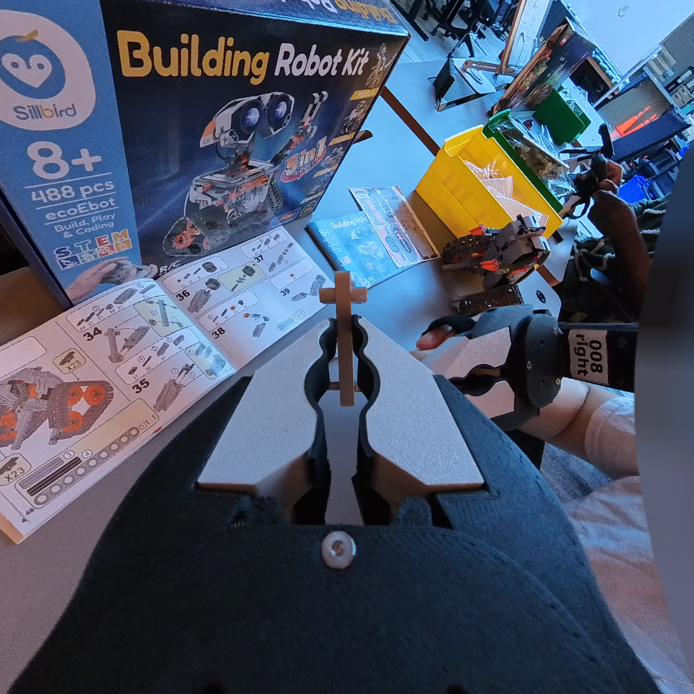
Operator: What's the depth of pixel 29,229 in this frame? No need to be exact.
Robot: ~17 centimetres
Operator: Pick the nearer of pixel 6,345 and pixel 484,85.
Robot: Pixel 6,345
Operator: At what distance from the camera does pixel 528,231 appear? No need to be exact.
Robot: ~41 centimetres
Operator: How much larger is the depth of pixel 447,46 than that of pixel 22,20? No need to be exact.
Robot: ~343 centimetres
Operator: Quick one: depth of pixel 393,126? No need to be exact.
Robot: ~66 centimetres
Operator: How far does pixel 6,345 sit from pixel 447,46? No need to be exact.
Robot: ~515 centimetres
Operator: What's the spatial distance between pixel 528,231 and pixel 22,20? No need to be exact.
Robot: ~49 centimetres
